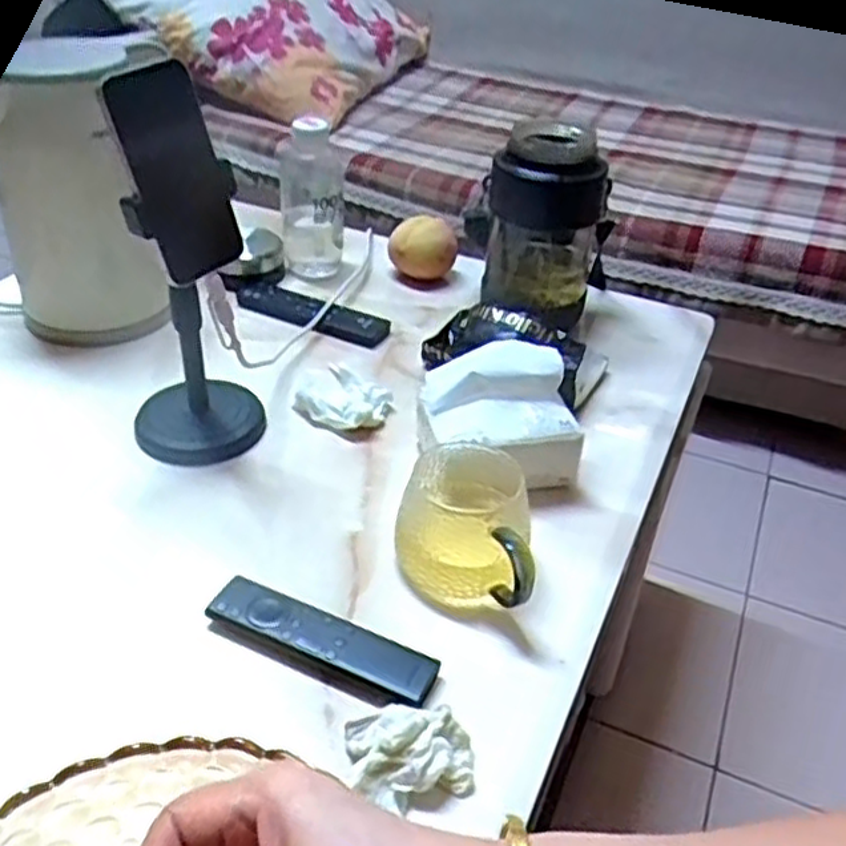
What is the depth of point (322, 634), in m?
0.550
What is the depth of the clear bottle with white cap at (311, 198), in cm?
95.2
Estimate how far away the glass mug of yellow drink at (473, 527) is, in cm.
61.1
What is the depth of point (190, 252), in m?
0.608
